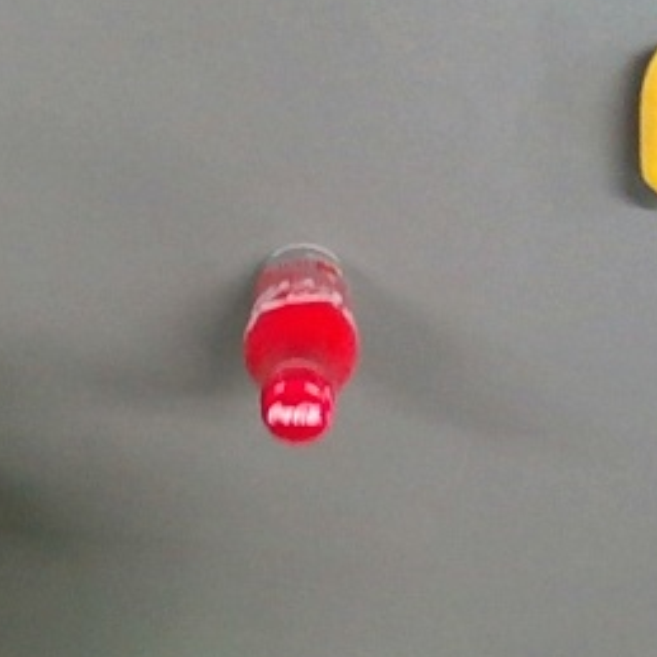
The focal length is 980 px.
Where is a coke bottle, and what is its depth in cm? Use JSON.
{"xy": [300, 343], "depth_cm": 40.7}
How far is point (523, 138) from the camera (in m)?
0.51
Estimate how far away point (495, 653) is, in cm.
62.0
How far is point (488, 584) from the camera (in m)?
0.60
